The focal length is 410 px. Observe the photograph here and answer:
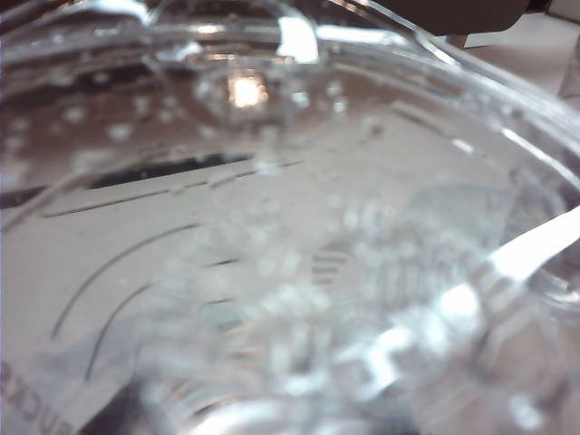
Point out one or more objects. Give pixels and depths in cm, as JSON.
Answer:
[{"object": "cup", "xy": [290, 227], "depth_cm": 22.4}]

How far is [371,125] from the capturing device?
0.309 metres

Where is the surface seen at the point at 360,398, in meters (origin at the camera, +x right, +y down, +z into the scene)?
(0.023, 0.066, 0.152)

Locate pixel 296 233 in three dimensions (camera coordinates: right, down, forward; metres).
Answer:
(0.000, 0.008, 0.221)

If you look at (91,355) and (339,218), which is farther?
(339,218)

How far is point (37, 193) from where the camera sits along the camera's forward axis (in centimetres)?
21.6

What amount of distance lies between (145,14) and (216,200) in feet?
0.713

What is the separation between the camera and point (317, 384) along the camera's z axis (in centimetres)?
15.5

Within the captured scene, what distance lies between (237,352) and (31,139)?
190 millimetres

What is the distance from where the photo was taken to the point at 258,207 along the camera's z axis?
232mm

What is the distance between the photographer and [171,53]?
0.324 meters

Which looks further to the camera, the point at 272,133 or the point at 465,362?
the point at 272,133

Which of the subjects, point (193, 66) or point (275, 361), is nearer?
point (275, 361)

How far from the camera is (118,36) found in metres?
0.330

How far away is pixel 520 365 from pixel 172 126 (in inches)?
9.23

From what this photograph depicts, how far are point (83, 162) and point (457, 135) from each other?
0.841 feet

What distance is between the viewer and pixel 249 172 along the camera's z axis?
0.253 m

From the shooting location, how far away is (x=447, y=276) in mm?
206
